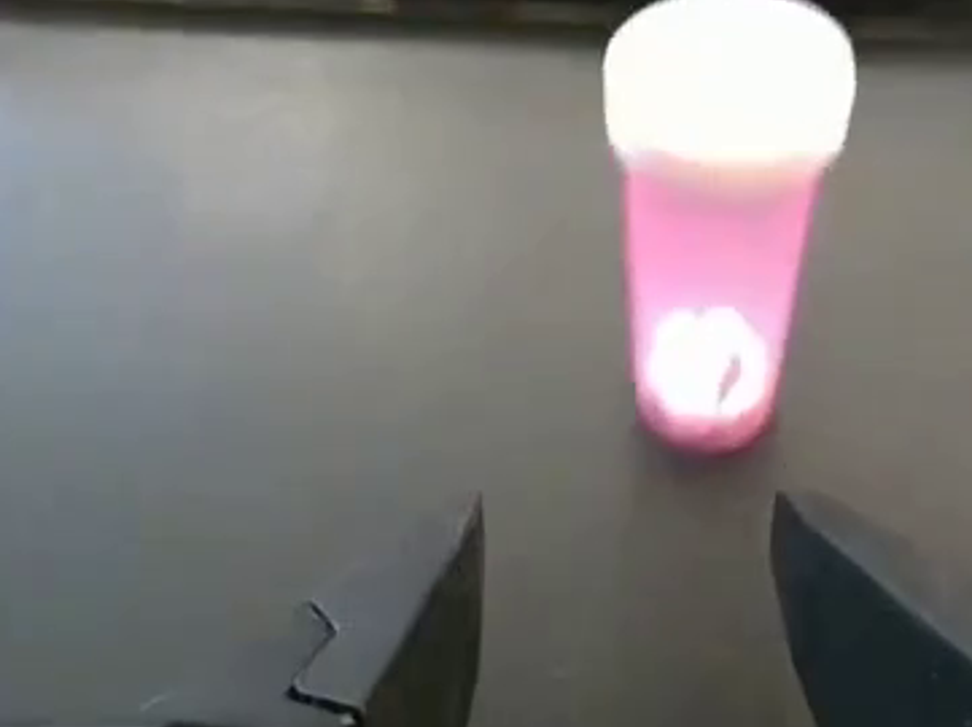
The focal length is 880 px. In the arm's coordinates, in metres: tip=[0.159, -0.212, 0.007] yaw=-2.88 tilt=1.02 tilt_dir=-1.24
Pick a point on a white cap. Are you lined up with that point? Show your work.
White cap: at (728, 82)
Going straight down, the gripper lands at: (654, 594)
Offset right in the picture ≈ 0.011 m
Offset up in the picture ≈ 0.031 m
Picture right, in the arm's axes = (cos(yaw), sin(yaw)) = (cos(-2.88), sin(-2.88)) = (-0.966, -0.259)
Picture up, in the arm's axes = (-sin(yaw), cos(yaw)) = (0.259, -0.966)
Move = offset right × picture right + offset up × picture up = 0.011 × (-0.966, -0.259) + 0.031 × (0.259, -0.966) = (-0.003, -0.033) m
Target = tip + move = (0.159, -0.212) + (-0.003, -0.033) = (0.156, -0.245) m
Distance to move = √((-0.003)² + (-0.033)²) = 0.033 m
Lined up (within 0.02 m)? 0.033 ≥ 0.02, so no
